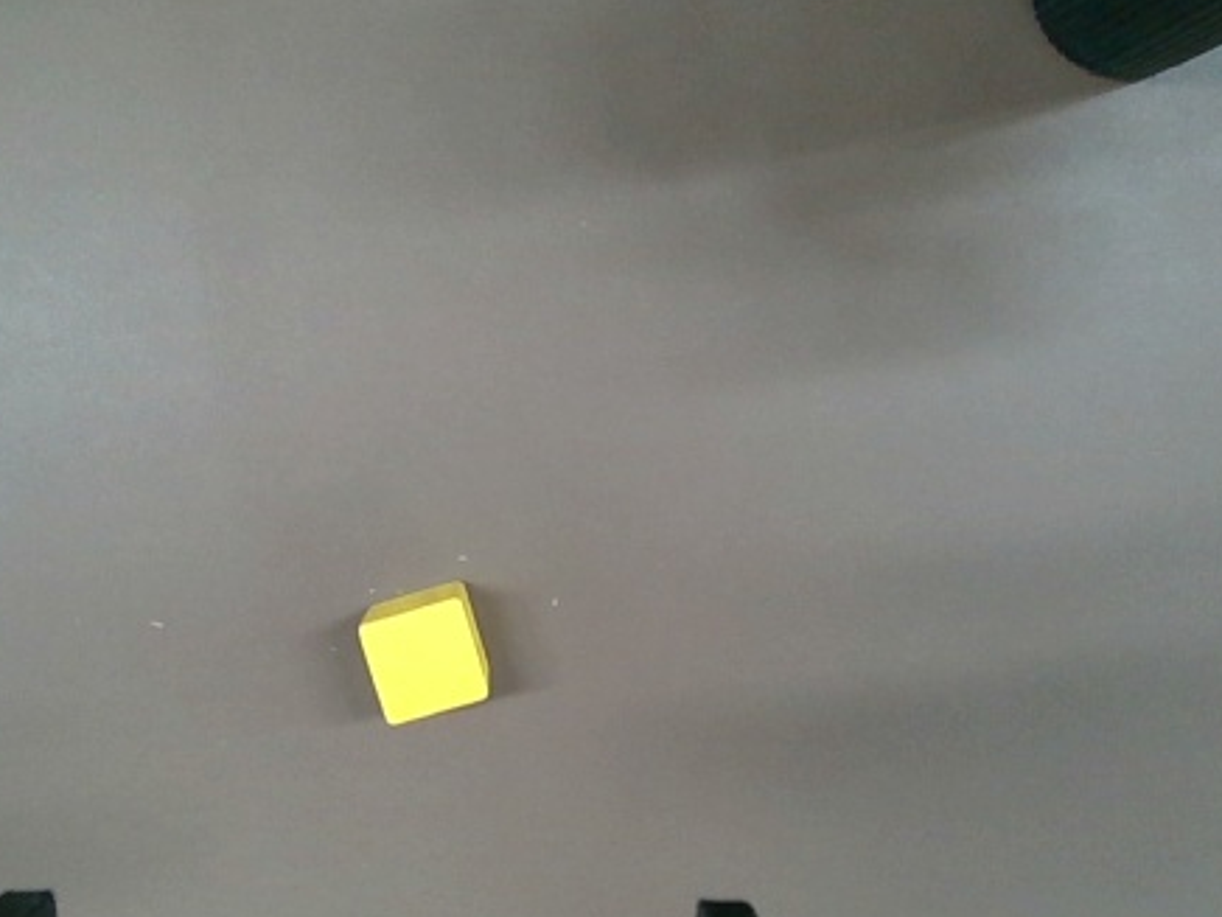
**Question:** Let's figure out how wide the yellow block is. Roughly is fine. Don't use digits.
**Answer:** Five centimetres

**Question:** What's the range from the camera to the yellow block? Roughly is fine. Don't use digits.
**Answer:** Forty-nine centimetres

